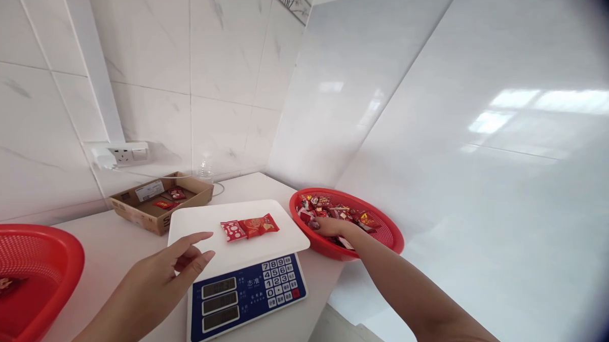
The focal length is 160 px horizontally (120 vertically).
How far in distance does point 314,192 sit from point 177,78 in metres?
0.64

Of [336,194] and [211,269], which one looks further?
[336,194]

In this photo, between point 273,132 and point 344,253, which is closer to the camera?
point 344,253

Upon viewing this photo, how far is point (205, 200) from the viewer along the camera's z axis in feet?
1.56

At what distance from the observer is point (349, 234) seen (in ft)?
1.26

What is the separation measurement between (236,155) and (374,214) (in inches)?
24.96

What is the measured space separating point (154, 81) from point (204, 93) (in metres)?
0.13

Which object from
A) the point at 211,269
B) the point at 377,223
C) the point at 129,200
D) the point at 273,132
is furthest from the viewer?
the point at 273,132

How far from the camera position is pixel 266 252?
326 millimetres

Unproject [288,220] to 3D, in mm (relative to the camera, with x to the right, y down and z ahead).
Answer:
(-47, 183, 444)

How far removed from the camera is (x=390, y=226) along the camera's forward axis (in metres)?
0.58

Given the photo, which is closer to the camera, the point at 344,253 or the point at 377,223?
the point at 344,253

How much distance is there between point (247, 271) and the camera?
0.31 metres

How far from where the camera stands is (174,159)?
469 mm

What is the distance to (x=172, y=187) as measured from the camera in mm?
493

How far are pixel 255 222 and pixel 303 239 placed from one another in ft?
0.43

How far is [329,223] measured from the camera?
420mm

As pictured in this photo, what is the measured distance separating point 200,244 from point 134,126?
1.399 ft

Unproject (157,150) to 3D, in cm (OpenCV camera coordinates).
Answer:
(-44.7, -8.4, 40.6)

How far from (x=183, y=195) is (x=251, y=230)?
1.090 feet

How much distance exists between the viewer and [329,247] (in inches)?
16.96

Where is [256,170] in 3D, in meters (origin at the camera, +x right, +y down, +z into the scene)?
(-0.279, -0.003, 0.878)

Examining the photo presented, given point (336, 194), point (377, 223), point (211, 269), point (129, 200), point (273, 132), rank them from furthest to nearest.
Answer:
point (273, 132) > point (336, 194) > point (377, 223) > point (129, 200) > point (211, 269)
